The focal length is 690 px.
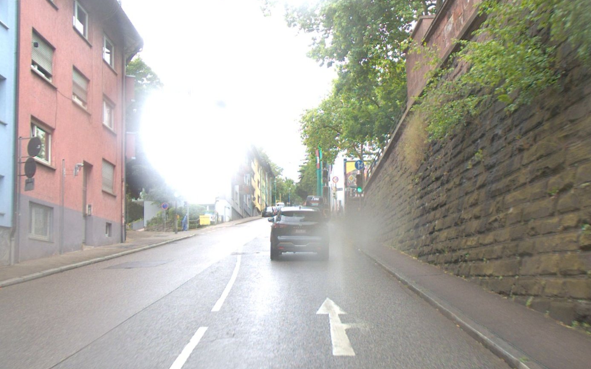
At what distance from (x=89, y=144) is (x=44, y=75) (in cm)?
491

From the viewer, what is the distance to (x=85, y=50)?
2793 centimetres

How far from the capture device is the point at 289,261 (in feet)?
67.3

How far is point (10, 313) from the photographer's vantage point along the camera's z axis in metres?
11.4

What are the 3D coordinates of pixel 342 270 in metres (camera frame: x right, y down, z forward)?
(1.24, 2.13, 17.81)

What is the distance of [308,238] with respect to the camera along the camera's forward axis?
20.4 meters

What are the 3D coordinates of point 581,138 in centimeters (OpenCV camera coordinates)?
(383, -59, 911)

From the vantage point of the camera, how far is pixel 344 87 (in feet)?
125

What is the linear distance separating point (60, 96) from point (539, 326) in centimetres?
2058

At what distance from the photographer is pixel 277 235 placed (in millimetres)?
20232

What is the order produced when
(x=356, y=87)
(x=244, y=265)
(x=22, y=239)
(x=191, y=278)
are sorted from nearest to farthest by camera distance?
(x=191, y=278)
(x=244, y=265)
(x=22, y=239)
(x=356, y=87)

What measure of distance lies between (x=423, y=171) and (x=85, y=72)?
14.6 metres

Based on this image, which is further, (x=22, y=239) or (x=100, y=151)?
(x=100, y=151)

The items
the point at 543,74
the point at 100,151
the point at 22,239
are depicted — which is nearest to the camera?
the point at 543,74

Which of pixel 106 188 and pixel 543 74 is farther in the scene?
pixel 106 188

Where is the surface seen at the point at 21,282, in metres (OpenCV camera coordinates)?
(-6.56, 2.25, 16.70)

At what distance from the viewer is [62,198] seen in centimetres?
2496

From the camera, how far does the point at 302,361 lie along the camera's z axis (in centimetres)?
718

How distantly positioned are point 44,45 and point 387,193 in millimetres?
14813

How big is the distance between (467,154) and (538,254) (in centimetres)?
592

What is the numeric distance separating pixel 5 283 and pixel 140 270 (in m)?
3.88

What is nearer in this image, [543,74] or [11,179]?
[543,74]

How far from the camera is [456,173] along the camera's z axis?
16.4 m
